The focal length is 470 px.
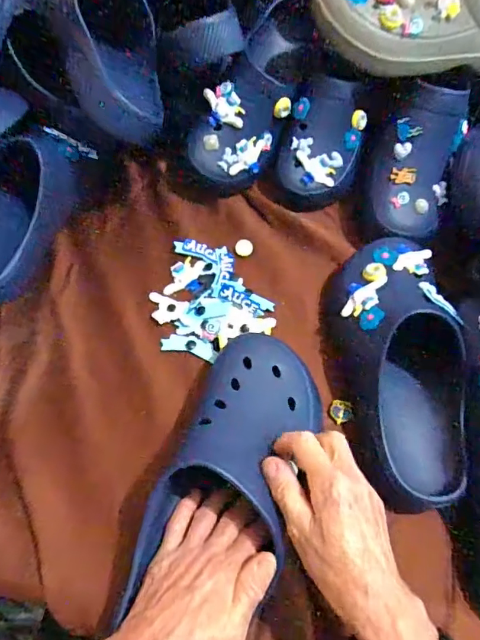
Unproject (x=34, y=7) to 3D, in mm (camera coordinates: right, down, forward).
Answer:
(-229, -348, 522)

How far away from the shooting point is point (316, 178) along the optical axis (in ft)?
1.924

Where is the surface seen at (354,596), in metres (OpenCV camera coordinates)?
(0.073, 0.175, 0.297)

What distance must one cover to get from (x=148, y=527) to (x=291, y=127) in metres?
0.481

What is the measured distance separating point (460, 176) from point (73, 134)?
46.5 centimetres

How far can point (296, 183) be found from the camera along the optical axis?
23.60 inches

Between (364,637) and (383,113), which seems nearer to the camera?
(364,637)

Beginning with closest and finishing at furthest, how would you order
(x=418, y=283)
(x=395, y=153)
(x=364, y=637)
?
(x=364, y=637), (x=418, y=283), (x=395, y=153)

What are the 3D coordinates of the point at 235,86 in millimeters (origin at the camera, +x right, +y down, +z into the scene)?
(-6, -276, 556)

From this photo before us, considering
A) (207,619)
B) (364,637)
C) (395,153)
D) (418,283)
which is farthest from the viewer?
(395,153)

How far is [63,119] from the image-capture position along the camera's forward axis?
1.835 feet

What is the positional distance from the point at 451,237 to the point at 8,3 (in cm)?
55.4

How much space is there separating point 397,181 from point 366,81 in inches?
5.13

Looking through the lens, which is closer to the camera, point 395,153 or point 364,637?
point 364,637

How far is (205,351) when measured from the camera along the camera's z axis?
502mm

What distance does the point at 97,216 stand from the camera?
57.8cm

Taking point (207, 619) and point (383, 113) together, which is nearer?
point (207, 619)

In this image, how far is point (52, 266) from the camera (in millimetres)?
545

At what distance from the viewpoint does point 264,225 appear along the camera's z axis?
2.005 feet

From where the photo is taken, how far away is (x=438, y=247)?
22.23 inches

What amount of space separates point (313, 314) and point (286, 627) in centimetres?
31.2

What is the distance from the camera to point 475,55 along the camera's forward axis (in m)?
0.535

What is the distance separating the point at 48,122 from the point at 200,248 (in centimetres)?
23.2
